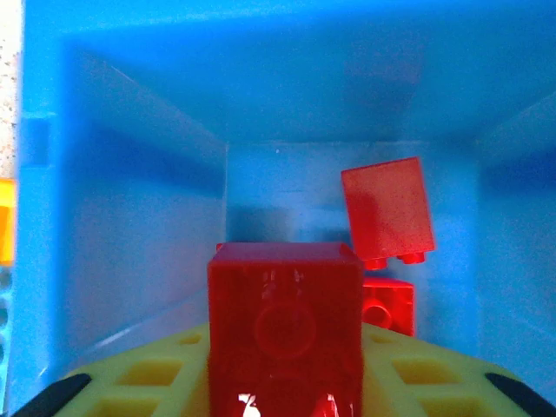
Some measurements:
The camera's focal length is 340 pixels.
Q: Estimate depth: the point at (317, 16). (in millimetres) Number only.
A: 70
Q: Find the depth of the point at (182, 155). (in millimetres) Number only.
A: 133
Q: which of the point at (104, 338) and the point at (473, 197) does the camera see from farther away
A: point at (473, 197)
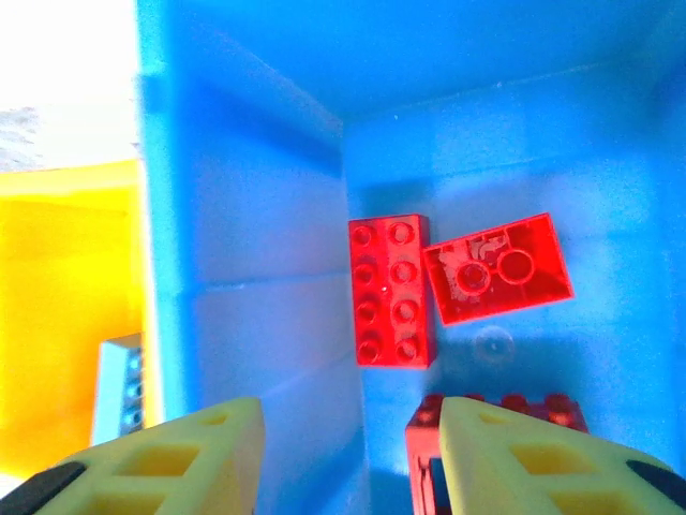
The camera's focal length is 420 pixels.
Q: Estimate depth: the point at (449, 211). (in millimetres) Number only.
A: 184
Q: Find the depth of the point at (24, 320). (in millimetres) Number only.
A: 202
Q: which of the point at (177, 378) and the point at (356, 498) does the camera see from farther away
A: point at (356, 498)
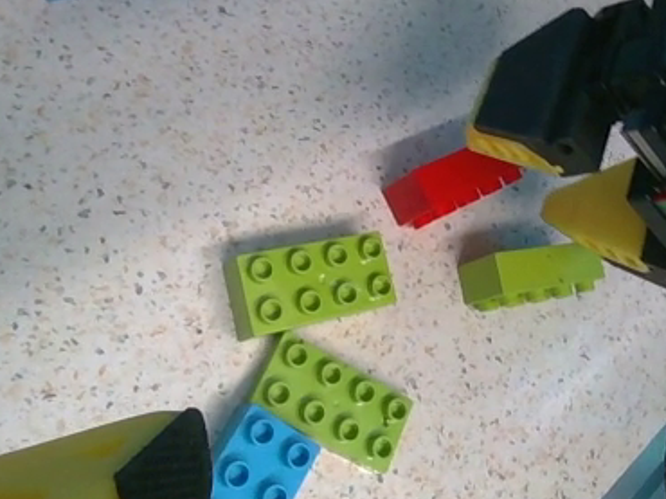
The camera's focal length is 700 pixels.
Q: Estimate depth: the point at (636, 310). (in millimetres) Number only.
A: 374
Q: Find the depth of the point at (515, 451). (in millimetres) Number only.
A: 323
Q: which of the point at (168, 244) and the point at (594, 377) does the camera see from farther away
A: point at (594, 377)
